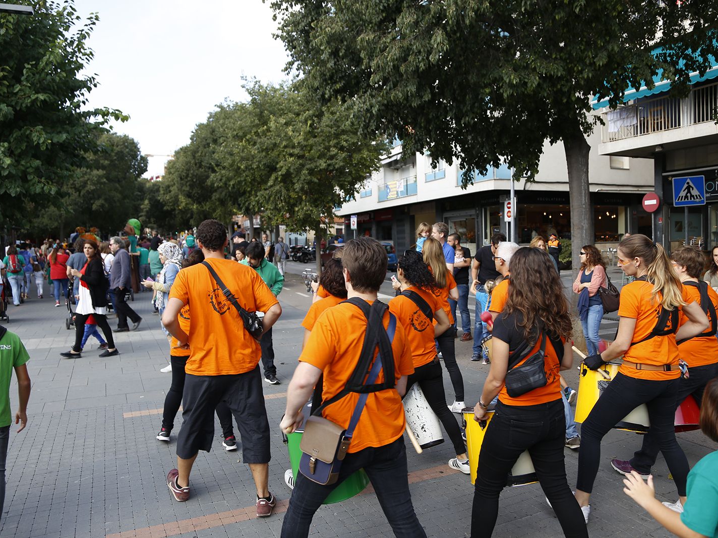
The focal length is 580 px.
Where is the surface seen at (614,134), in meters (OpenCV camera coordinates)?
(7.68, -4.04, 17.33)

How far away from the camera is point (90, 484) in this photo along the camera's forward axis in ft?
14.5

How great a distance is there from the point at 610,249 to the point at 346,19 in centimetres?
2320

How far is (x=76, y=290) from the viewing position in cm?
1185

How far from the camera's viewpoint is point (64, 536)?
3639mm

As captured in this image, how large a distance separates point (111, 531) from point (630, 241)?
12.5 feet

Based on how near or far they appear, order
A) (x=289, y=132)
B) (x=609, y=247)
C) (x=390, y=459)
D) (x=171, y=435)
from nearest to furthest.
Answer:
(x=390, y=459) < (x=171, y=435) < (x=289, y=132) < (x=609, y=247)

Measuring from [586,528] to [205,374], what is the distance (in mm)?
2412

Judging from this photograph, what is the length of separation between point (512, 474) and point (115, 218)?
148 ft

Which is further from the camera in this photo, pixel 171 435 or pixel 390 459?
pixel 171 435

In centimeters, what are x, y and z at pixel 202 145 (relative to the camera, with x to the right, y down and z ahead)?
(-917, -723, 3411)

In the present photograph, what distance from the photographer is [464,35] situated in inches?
324

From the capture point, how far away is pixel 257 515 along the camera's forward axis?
3.84 meters

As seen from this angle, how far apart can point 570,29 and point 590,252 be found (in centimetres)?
334

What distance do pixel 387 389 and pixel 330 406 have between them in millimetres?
282

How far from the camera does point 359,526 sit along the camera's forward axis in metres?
3.67

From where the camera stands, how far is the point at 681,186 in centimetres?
1647

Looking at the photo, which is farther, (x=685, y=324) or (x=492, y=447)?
(x=685, y=324)

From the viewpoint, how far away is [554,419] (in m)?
2.93

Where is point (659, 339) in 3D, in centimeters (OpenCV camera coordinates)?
(182, 42, 347)

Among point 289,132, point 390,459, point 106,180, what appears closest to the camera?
point 390,459

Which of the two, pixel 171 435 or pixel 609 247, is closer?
pixel 171 435

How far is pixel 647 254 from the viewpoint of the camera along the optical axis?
364cm
